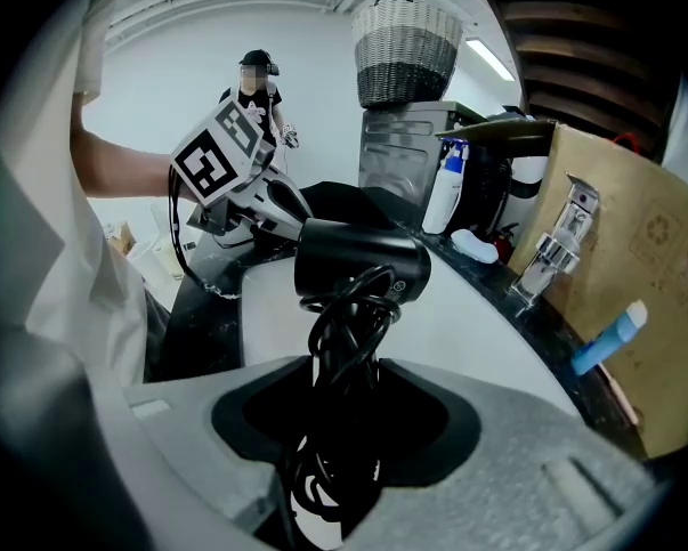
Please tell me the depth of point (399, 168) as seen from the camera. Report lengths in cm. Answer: 57.5
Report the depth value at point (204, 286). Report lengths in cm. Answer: 18.8
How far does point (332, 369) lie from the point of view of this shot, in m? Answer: 0.101
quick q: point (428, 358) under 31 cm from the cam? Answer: yes
